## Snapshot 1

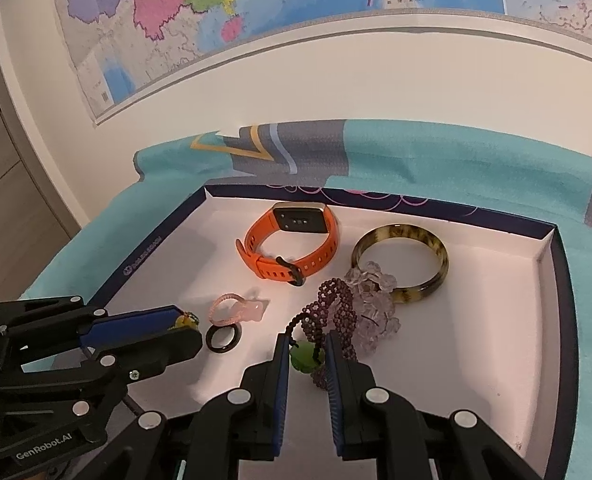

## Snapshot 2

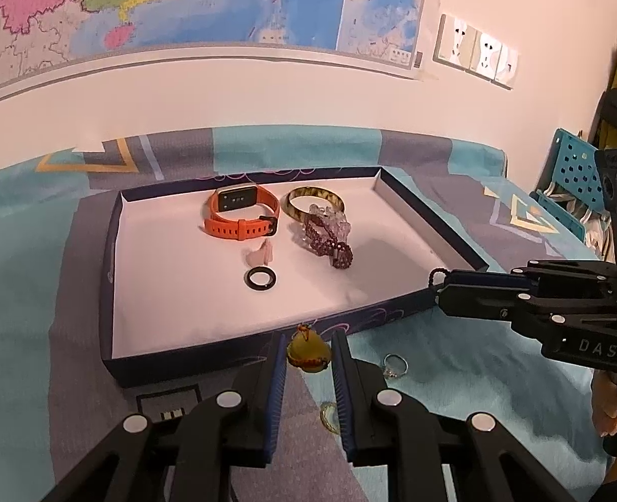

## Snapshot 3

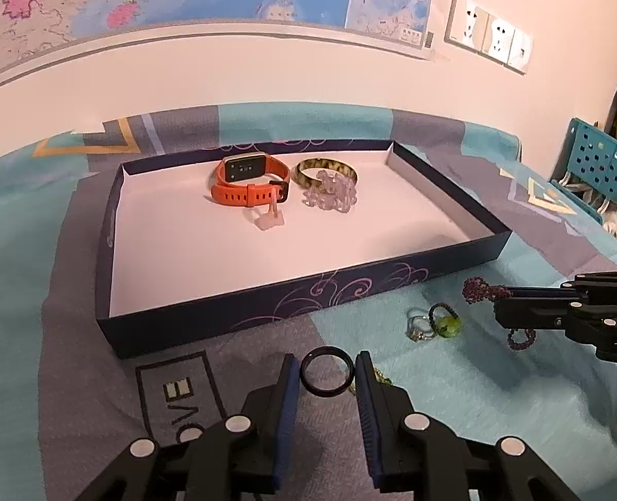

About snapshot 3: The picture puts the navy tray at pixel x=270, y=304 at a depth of one hundred sixty-one millimetres.
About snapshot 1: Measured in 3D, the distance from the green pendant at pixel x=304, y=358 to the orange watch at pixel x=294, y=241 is one hundred seven millimetres.
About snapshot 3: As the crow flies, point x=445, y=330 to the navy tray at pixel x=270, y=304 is one hundred six millimetres.
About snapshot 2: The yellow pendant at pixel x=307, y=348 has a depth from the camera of one hundred twenty-one millimetres.
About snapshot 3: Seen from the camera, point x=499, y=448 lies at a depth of fifty-eight millimetres.
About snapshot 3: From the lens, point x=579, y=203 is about six hundred sixty-six millimetres away.
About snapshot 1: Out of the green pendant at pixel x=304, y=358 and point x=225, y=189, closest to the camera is the green pendant at pixel x=304, y=358.
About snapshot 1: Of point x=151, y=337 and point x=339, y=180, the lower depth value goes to point x=151, y=337.
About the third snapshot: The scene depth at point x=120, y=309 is one hundred sixty-three millimetres.
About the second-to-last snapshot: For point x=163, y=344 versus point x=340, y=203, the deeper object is point x=340, y=203.
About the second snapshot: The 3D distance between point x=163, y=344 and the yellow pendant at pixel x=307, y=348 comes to one hundred ten millimetres.
